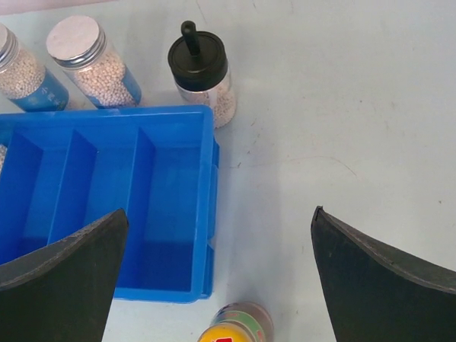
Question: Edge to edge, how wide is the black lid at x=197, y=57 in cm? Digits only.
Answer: 6.6

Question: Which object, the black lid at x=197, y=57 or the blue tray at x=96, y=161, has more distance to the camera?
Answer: blue tray

